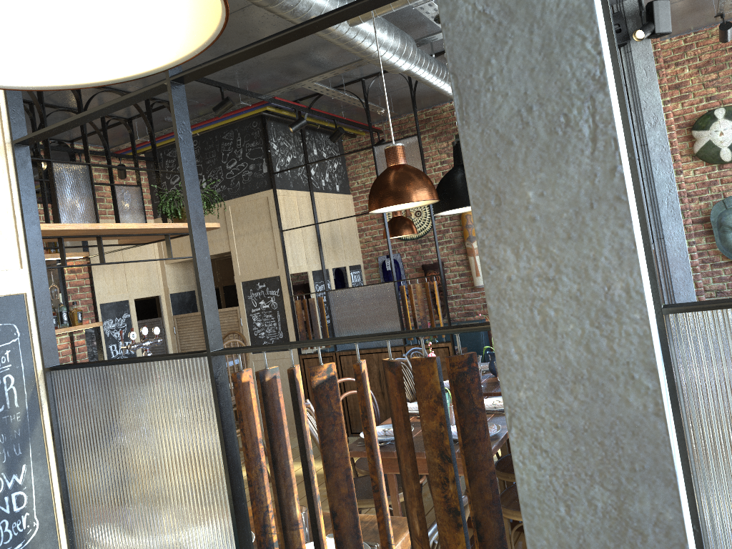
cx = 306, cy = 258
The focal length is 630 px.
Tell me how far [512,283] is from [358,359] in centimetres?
42

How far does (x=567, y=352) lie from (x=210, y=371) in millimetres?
828

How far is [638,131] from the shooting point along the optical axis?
4909 millimetres

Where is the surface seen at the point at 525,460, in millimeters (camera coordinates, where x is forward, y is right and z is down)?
(997, 348, 321)

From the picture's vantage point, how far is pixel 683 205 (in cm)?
577

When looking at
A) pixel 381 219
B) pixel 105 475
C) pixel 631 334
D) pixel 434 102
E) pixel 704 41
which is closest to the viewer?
pixel 631 334

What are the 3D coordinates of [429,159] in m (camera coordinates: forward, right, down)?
(7.36, 1.44, -1.16)

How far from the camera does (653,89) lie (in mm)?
4846

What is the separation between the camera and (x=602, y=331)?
93 centimetres

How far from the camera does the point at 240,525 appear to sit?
58.5 inches

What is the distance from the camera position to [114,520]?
1.71 m

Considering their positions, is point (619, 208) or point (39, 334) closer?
point (619, 208)

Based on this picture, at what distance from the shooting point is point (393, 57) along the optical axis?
13.6ft

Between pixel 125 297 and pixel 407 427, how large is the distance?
588 centimetres

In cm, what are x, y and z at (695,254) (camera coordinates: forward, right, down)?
(574, 355, -3)

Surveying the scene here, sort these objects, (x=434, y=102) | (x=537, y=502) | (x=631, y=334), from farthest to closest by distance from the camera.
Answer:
(x=434, y=102) > (x=537, y=502) > (x=631, y=334)

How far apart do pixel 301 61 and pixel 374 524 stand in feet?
12.9

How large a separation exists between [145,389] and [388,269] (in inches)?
241

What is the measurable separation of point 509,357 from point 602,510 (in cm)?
26

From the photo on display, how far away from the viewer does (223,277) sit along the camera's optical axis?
26.4ft

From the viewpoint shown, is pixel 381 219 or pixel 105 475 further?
pixel 381 219

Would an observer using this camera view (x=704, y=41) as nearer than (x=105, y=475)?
No

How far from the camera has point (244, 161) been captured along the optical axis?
657 cm
